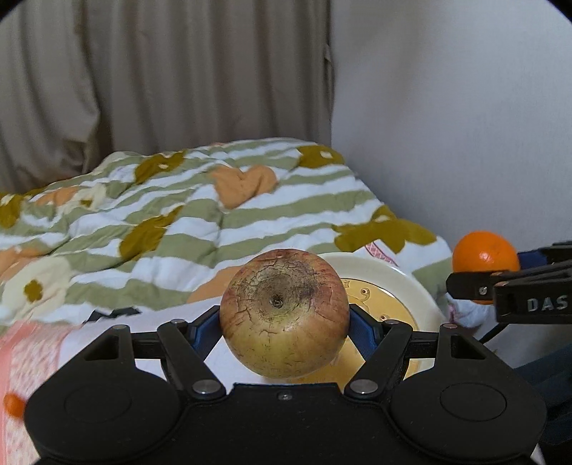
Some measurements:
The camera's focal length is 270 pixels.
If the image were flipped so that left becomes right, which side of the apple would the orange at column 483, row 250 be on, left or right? left
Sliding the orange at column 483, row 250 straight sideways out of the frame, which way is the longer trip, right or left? left
